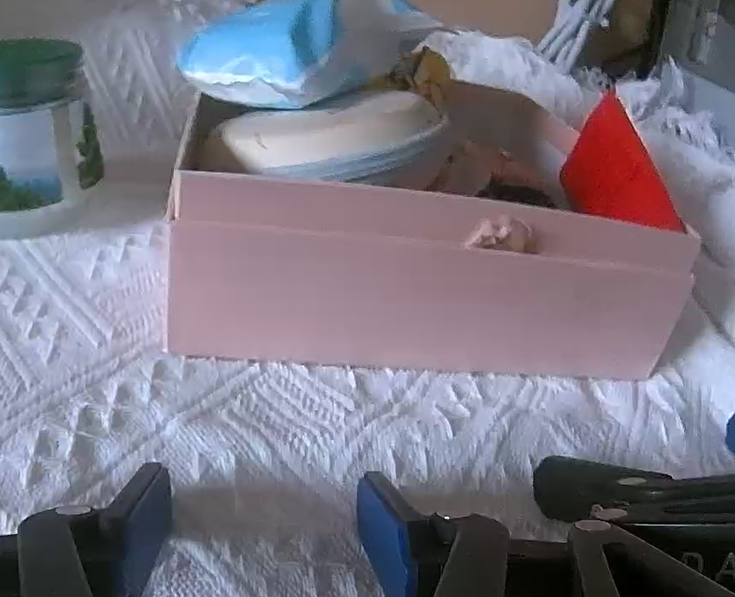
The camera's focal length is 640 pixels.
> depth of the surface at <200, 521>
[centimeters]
roughly 15.4 cm
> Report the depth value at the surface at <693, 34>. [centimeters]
roughly 39.5 cm
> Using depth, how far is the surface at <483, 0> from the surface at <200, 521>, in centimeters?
roughly 42.9 cm
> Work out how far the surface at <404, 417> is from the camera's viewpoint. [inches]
roughly 8.0 in
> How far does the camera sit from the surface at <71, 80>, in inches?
roughly 9.7 in
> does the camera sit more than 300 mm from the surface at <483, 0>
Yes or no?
yes
